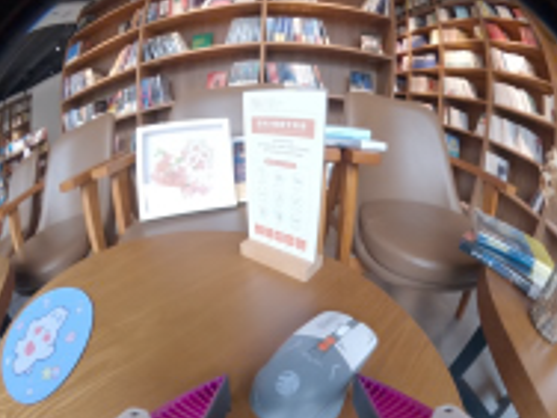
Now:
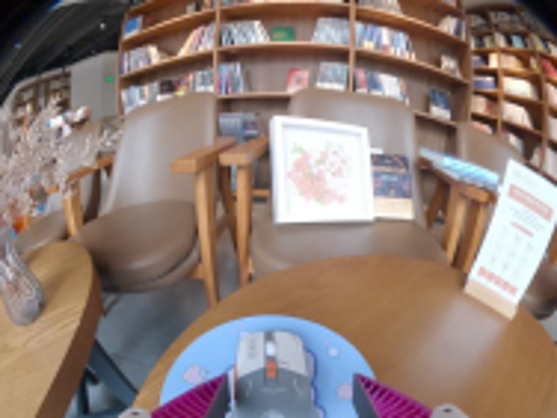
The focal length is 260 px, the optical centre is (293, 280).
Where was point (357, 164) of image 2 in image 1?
[218, 154]
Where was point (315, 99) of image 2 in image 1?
[192, 101]
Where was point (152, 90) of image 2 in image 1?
[88, 111]
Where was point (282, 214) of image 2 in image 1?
[144, 213]
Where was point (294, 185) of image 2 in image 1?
[157, 184]
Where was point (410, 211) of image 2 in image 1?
hidden
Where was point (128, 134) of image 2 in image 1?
[53, 160]
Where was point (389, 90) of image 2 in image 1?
[302, 79]
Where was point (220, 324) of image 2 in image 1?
[41, 297]
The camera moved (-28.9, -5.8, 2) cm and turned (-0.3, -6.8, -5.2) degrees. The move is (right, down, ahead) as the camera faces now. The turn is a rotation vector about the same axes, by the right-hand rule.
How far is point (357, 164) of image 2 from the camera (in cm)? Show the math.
Same point in image 1: (218, 154)
Lens distortion: too large to triangulate
Estimated depth ≈ 68.3 cm
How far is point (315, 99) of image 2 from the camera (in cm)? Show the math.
Same point in image 1: (192, 101)
Lens distortion: too large to triangulate
Estimated depth ≈ 72.6 cm
